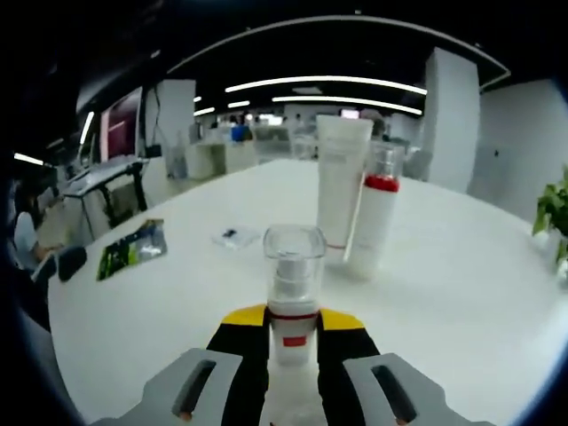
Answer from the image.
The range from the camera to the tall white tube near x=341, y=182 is 7.5 in.
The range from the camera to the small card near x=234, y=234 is 12.2 in.
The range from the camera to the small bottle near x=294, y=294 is 3.5 in.
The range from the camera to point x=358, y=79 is 130.5 in.
